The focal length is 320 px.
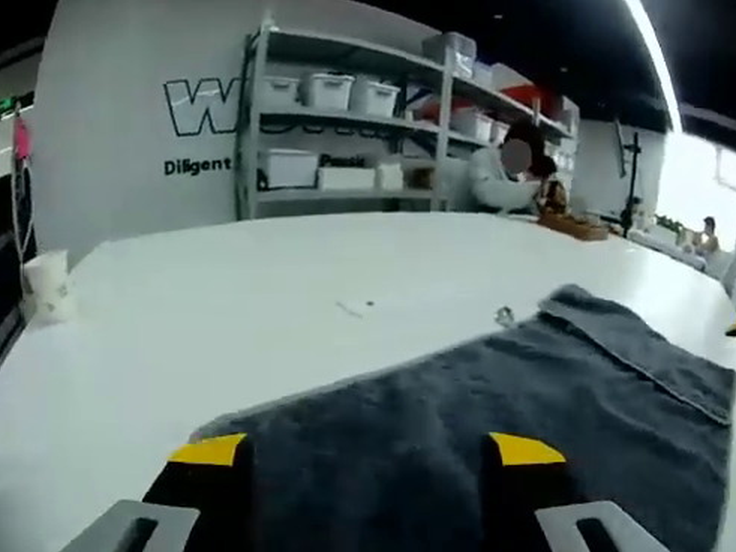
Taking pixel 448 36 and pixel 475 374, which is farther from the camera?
pixel 448 36

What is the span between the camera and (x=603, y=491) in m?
0.123

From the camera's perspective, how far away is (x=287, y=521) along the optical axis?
0.123 meters

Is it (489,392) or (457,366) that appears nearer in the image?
(489,392)

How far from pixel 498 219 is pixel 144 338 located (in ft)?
4.157

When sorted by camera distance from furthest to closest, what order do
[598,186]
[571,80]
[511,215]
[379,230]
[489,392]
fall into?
[598,186], [571,80], [511,215], [379,230], [489,392]

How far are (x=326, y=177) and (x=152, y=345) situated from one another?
2.118 metres

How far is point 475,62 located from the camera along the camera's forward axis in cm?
239.8

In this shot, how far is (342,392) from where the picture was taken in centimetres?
22.8

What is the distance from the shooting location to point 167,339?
0.884 ft

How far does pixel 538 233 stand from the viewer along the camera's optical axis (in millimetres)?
1032

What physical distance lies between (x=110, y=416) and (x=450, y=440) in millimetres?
250

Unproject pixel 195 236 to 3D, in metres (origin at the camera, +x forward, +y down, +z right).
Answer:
(0.658, -0.098, -0.399)

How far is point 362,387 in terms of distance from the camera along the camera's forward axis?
23.4 centimetres

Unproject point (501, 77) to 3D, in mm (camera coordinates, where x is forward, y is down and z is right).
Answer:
(3268, -2608, 1717)

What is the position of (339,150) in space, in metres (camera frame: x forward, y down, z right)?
(2.618, -1.096, -0.244)

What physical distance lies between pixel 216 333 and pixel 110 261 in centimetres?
41.8

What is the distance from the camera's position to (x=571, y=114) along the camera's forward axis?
11.882 feet

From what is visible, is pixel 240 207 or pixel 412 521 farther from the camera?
pixel 240 207

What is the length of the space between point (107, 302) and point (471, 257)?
25.26 inches

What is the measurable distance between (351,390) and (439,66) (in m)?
2.690

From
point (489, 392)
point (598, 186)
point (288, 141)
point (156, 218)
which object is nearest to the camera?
point (489, 392)

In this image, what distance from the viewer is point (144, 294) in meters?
0.359
